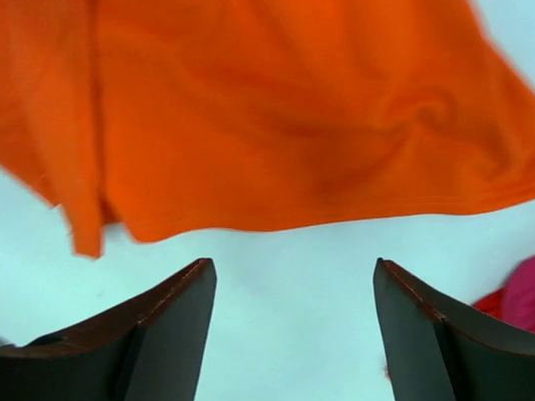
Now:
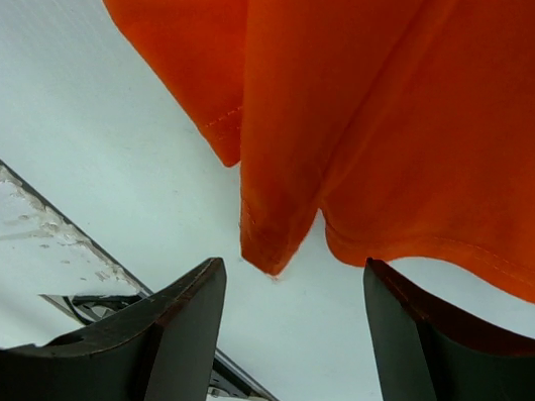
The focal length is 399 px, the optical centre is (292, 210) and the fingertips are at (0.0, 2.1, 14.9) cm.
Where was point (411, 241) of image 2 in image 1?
[190, 215]
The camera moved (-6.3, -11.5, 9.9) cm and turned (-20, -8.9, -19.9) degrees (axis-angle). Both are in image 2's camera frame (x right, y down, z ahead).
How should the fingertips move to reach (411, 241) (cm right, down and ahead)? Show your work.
Match in image 1: (190, 215)
Lens distortion: small
Without the rotation = (190, 215) rotated by (20, 8.9, 19.9) degrees = (278, 48)
Parallax in y = 48 - 241 = -193 px
Pixels from centre = 48 - 210 = -162 px
Depth = (focal length * move down - pixels from centre * move ahead) / parallax = (399 * (-11.5) - (-162) * 9.9) / (-193) = (-4588.5 - (-1603.8)) / (-193) = -2984.7 / (-193) = 15.5 cm
Right of the camera = (x - centre x) * depth / focal length = (411 - 292) * 15.5 / 399 = 4.6 cm
Down from the camera = (y - centre y) * depth / focal length = (241 - 210) * 15.5 / 399 = 1.2 cm
From the fingertips = (right, down, depth) - fingertips = (4.6, 1.2, 15.5) - (0.0, 2.1, 14.9) = (4.6, -0.9, 0.6) cm
Between the fingers? maybe
